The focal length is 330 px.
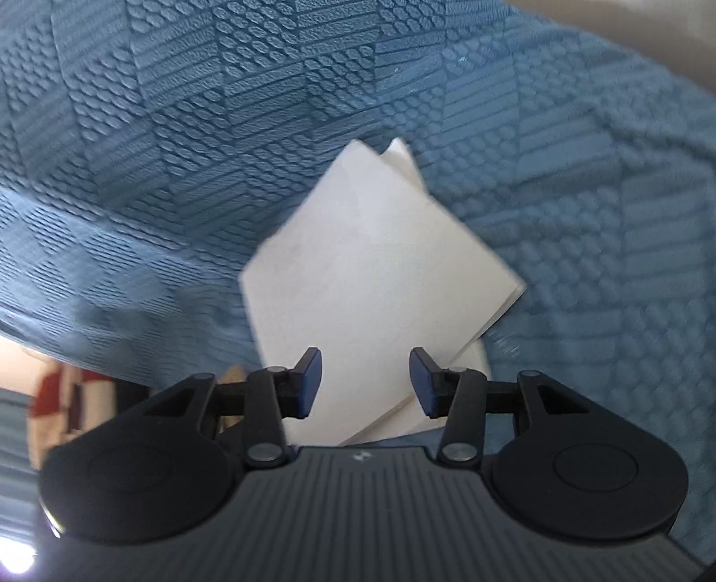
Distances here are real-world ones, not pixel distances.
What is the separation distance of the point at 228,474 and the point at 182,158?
0.842 feet

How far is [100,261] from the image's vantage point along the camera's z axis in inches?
11.73

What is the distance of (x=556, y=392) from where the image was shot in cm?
7.4

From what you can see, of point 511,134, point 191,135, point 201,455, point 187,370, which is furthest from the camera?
point 187,370

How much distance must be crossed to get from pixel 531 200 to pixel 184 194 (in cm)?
26.4

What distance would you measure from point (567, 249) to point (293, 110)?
8.61 inches

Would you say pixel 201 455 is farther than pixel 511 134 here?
No

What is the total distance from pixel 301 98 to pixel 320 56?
3.8cm

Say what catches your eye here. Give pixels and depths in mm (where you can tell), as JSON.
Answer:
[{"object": "blanket", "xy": [179, 134], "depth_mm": 216}, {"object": "white booklet", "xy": [372, 269]}]

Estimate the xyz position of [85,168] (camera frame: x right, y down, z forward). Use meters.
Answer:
(-0.228, -0.090, 0.191)

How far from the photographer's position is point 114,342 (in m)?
0.41

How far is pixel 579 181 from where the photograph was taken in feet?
0.49

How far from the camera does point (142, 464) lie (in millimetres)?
46

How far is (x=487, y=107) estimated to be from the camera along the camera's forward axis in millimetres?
197

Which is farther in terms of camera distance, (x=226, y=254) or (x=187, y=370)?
(x=187, y=370)

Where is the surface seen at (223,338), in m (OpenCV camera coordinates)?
(-0.155, 0.067, 0.345)

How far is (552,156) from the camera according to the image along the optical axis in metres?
0.16

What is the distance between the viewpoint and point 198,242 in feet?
0.94
